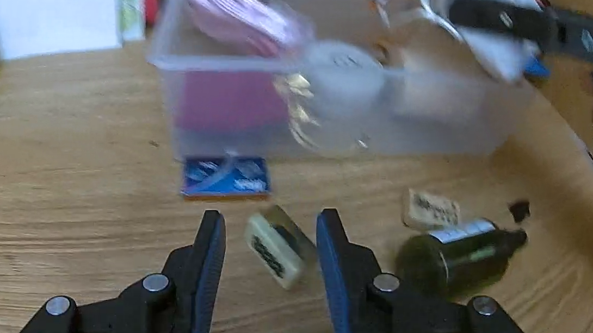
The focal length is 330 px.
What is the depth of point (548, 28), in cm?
11.1
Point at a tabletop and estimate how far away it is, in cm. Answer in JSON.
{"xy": [28, 208], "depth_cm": 14.9}
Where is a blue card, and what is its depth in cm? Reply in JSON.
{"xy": [225, 176], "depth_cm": 18.5}
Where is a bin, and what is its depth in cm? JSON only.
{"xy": [327, 111], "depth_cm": 18.1}
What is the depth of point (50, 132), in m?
0.19
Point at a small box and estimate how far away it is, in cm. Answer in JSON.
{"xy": [279, 250], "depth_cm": 14.8}
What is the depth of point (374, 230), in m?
0.18
